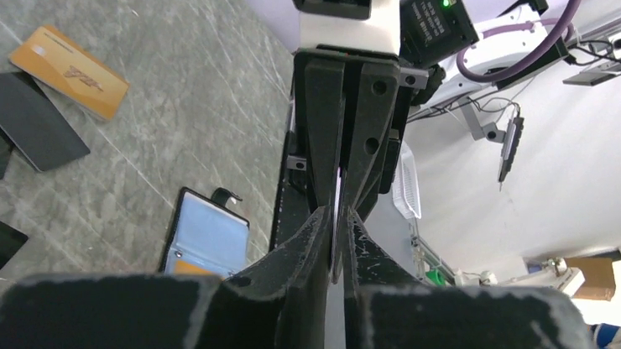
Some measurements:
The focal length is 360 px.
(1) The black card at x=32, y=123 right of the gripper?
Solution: No.
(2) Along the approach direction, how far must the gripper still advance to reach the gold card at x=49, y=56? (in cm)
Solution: 20.8 cm.
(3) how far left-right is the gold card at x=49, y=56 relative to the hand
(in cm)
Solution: Left: 27.5 cm.
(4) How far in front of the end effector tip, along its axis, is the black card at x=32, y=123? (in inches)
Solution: 5.5 in.
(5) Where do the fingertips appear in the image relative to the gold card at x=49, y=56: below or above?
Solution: Below.
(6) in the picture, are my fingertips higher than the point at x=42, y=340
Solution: Yes.
